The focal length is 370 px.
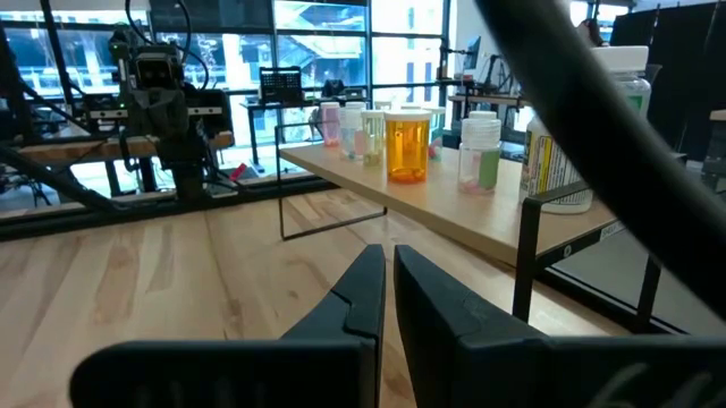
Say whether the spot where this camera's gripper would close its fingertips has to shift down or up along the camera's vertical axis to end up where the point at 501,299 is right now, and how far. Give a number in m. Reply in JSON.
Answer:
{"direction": "down", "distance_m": 0.094}

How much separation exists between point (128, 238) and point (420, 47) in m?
4.64

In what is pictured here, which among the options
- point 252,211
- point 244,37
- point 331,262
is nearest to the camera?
point 331,262

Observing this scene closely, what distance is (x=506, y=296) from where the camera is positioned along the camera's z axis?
423mm

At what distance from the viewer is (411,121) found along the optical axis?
1.158ft

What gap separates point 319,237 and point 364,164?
19.1cm

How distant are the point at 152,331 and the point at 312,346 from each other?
41.4cm

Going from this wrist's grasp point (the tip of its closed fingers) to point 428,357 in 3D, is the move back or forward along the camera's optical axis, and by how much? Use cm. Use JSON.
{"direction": "back", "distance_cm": 3.2}

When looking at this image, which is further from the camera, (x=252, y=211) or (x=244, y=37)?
(x=244, y=37)

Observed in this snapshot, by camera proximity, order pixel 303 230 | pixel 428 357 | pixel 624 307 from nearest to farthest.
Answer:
1. pixel 428 357
2. pixel 624 307
3. pixel 303 230

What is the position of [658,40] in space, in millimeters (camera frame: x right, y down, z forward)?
(2794, -1511, 3400)

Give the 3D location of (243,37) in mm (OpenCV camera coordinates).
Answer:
(-1326, -1845, 4120)

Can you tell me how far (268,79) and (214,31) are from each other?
2.616 feet

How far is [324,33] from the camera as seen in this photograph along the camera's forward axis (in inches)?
170.39

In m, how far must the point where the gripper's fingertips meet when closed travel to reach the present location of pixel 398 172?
0.26

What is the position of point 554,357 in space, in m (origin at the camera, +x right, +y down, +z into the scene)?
(0.019, 0.016, 0.036)

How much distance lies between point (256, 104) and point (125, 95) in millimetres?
3770

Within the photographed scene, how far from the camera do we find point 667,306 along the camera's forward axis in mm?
363

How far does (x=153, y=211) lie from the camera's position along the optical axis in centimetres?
67.4

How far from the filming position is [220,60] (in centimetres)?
412.2

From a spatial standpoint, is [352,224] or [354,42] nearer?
[352,224]

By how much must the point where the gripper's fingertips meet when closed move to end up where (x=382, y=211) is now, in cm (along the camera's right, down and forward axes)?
(3.1, 0.0, 58.1)

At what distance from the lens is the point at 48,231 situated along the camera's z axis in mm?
608

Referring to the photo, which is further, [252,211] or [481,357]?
[252,211]

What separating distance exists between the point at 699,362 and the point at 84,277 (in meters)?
0.60

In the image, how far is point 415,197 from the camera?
0.32 meters

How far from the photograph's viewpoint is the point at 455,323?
0.208ft
